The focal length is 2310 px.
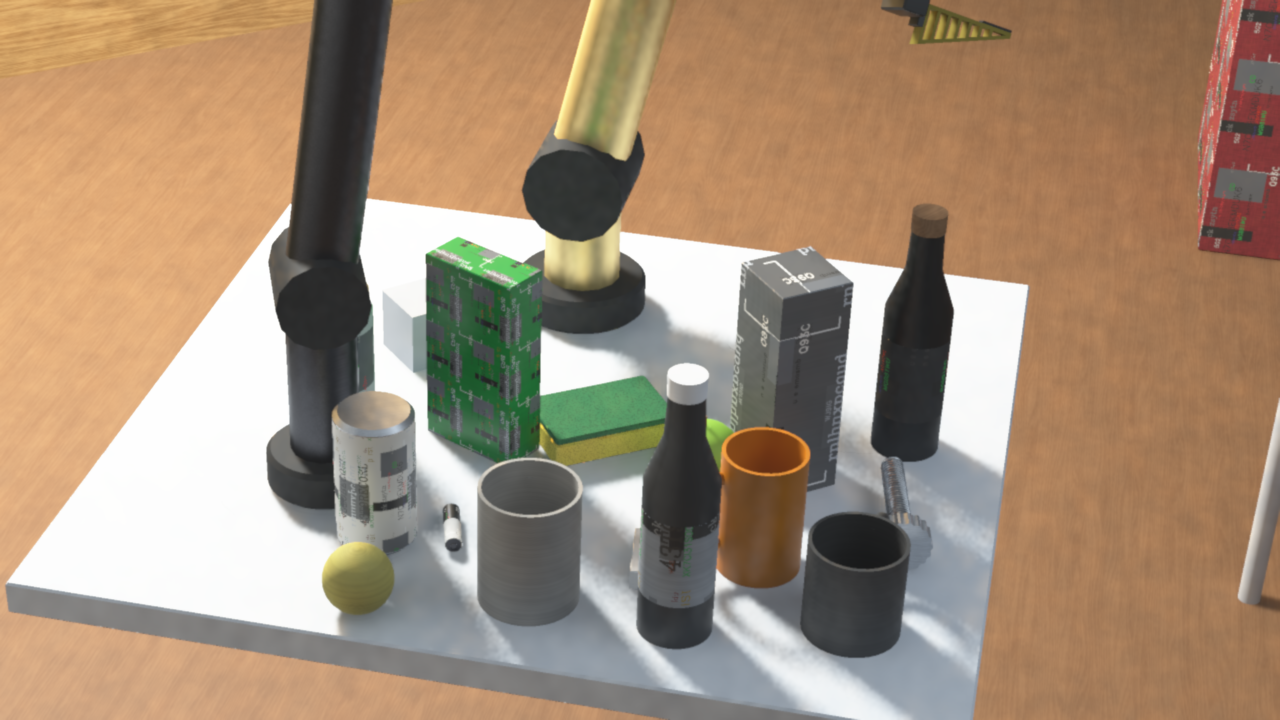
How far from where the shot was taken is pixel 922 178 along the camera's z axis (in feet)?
13.009

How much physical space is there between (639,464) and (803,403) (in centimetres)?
16.8

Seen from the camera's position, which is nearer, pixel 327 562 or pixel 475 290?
pixel 327 562

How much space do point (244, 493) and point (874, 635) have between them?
54.9 centimetres

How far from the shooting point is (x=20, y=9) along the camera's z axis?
413.3 centimetres

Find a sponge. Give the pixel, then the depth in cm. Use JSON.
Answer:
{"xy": [601, 420], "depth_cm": 200.7}

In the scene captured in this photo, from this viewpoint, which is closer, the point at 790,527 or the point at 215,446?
the point at 790,527

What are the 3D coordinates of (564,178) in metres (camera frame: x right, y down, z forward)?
(-0.069, -0.166, 2.116)

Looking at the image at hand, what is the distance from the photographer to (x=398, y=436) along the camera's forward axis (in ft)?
5.971

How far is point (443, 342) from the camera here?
197.6 cm

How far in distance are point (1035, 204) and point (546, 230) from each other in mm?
1909

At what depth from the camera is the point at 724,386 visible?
2120mm

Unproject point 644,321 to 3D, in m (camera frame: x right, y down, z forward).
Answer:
(0.004, -0.037, 2.216)

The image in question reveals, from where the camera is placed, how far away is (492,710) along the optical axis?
107.01 inches

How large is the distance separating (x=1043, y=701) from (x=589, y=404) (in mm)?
982

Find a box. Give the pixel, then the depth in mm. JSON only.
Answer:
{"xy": [483, 350], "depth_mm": 1949}

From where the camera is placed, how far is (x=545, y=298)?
7.153ft

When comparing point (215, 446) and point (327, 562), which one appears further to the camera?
point (215, 446)

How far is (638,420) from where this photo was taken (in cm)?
201.0
